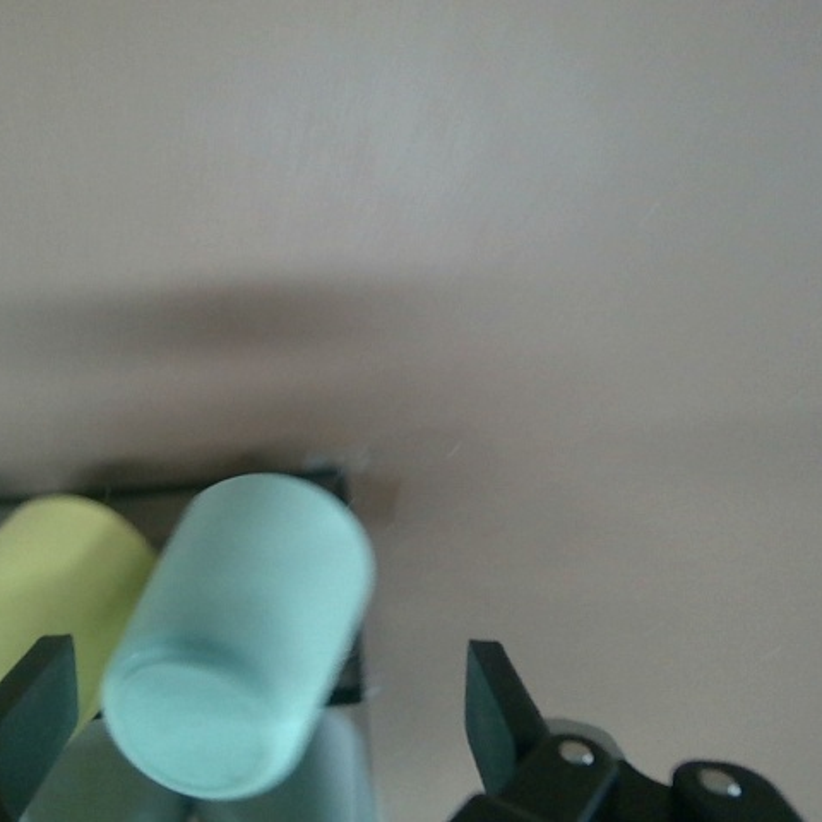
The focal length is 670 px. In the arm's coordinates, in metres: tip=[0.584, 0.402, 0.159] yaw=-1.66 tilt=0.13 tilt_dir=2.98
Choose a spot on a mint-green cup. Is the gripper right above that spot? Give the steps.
Mint-green cup: pixel (235, 660)
Spot straight below the gripper: (282, 603)
Gap right in the image ≈ -0.012 m
Gap up in the image ≈ -0.006 m
Image right, in the arm's axes = (cos(yaw), sin(yaw)) = (cos(-1.66), sin(-1.66)) = (-0.089, -0.996)
Image up, in the arm's axes = (-sin(yaw), cos(yaw)) = (0.996, -0.089)
Move = gap right × image right + gap up × image up = -0.012 × (-0.089, -0.996) + (-0.006) × (0.996, -0.089) = (-0.005, 0.012) m
Target = tip + move = (0.584, 0.402) + (-0.005, 0.012) = (0.579, 0.414) m
Distance to move = √((-0.005)² + 0.012²) = 0.013 m
Lined up (within 0.02 m)? 0.013 < 0.02, so yes
